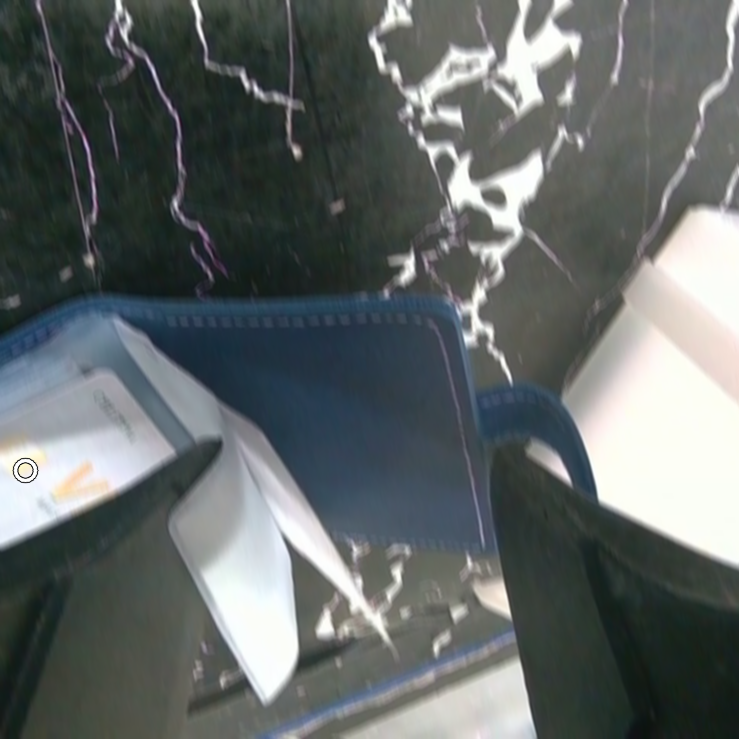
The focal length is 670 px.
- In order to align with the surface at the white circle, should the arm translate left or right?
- left
